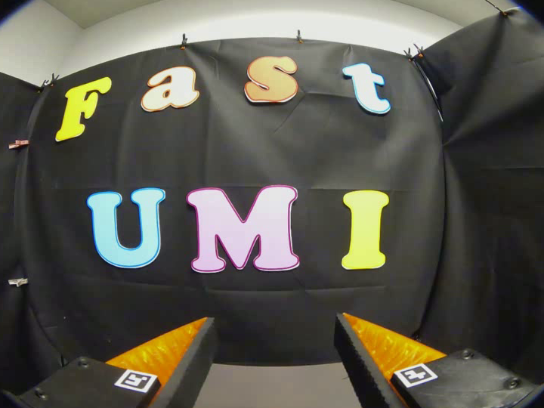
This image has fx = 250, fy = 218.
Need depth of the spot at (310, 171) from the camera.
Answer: 84.1 cm.
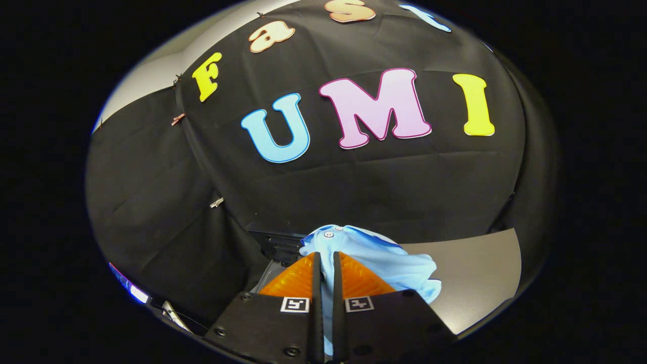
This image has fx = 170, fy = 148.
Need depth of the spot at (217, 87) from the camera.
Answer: 59.0 cm.
